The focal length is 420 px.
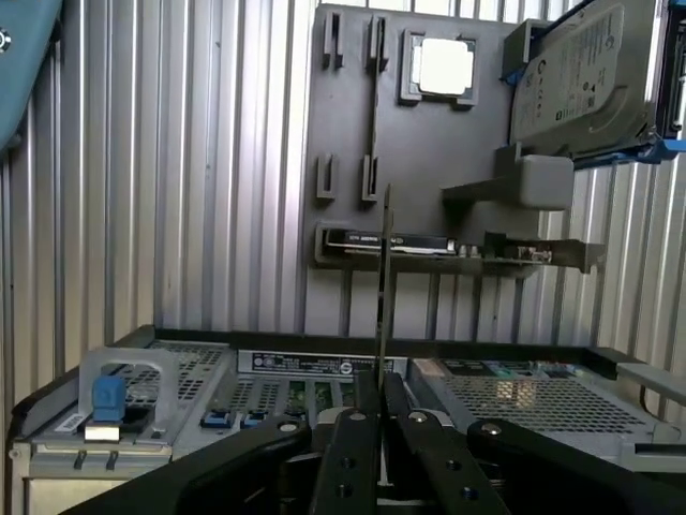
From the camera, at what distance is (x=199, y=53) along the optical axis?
1.122 ft

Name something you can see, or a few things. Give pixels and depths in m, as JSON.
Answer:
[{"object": "blue-framed hard drive", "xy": [584, 81], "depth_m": 0.268}]

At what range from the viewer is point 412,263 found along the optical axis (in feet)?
1.208

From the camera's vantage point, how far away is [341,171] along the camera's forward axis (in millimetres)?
353

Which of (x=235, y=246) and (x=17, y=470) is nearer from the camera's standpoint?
(x=17, y=470)

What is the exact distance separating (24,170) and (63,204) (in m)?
0.040

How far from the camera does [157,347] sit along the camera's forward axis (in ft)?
1.115

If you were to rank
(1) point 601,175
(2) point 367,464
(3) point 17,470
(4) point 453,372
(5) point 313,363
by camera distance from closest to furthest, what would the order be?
(2) point 367,464, (3) point 17,470, (4) point 453,372, (5) point 313,363, (1) point 601,175

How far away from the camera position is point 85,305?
0.347m

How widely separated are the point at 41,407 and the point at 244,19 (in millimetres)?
312

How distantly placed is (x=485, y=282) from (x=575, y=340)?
10.7cm

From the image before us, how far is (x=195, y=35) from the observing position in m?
0.341

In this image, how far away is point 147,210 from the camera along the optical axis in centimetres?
34.6

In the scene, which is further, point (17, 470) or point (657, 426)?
point (657, 426)

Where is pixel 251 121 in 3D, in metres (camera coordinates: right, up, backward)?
(-0.075, 0.117, -0.350)

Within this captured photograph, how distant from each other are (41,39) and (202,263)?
194 mm

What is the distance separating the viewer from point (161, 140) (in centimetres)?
34.4

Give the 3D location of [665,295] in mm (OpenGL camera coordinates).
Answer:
(311, -32, -401)
